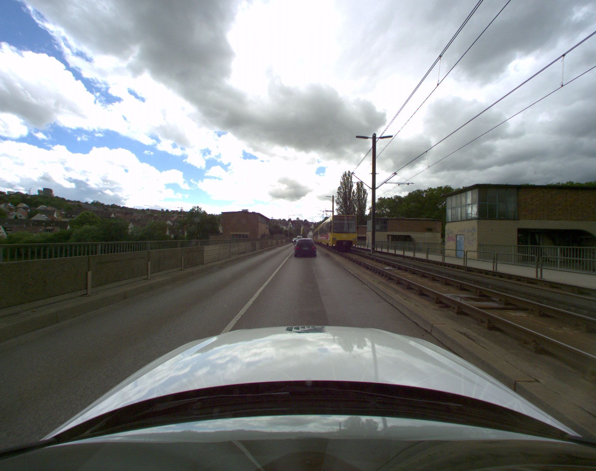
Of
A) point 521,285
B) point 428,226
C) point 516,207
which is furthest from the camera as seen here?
point 428,226

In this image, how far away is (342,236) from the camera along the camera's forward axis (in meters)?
23.4

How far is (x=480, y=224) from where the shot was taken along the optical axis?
16977mm

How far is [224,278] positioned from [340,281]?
4.50m

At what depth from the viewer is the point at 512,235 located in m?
16.9

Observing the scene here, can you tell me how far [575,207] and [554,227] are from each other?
6.91 feet

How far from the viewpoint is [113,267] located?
6.41 metres

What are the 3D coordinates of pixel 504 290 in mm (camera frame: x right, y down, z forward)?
(5308, 1409, 6081)

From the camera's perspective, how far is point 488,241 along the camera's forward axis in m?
16.9

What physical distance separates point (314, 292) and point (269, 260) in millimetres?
10375

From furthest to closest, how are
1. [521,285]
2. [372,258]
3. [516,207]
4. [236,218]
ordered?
[236,218]
[516,207]
[372,258]
[521,285]

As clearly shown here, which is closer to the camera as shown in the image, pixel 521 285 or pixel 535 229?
pixel 521 285

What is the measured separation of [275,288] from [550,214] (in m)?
21.2

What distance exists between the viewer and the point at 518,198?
16987 mm

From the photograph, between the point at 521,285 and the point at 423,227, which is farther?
the point at 423,227

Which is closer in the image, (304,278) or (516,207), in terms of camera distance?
(304,278)

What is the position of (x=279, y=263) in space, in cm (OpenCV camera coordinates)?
(-109, 168, 1448)

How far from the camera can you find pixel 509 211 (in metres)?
17.0

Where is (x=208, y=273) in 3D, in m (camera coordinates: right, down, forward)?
(-3.95, 1.65, 10.62)

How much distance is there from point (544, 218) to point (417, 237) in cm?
2761

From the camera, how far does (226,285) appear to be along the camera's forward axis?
26.1ft

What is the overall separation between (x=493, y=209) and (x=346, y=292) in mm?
21196

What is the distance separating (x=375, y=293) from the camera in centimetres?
639
